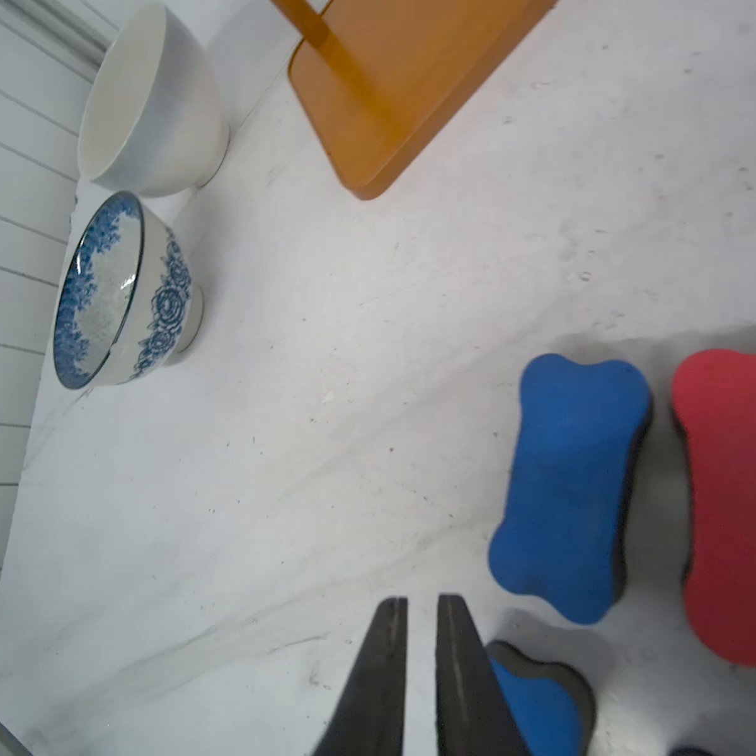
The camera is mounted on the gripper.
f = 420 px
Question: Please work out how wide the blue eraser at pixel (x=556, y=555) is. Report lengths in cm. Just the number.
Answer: 3

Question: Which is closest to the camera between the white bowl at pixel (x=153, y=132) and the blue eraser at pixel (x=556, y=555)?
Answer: blue eraser

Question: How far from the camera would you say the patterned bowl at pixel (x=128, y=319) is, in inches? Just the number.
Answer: 9

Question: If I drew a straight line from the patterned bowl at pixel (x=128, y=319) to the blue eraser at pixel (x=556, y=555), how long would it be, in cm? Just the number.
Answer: 24

